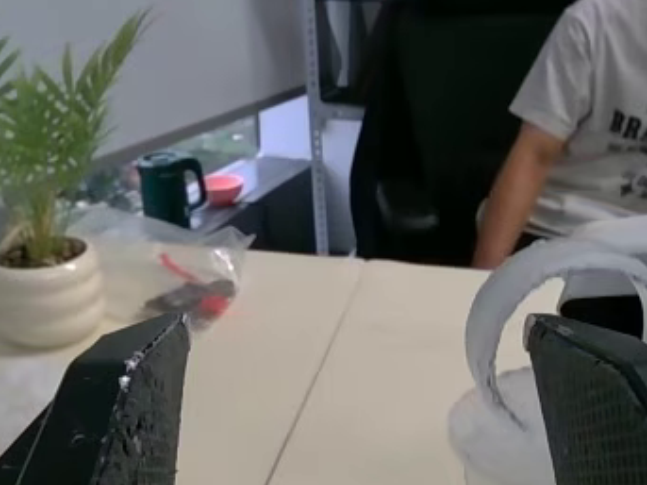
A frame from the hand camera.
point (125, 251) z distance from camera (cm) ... 70.1
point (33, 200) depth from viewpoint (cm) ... 59.0
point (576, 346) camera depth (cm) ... 9.0
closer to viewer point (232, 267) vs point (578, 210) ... point (232, 267)
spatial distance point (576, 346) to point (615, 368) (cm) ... 1.0
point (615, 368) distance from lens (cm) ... 8.0
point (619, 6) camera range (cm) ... 112.9
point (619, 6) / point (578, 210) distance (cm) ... 30.7
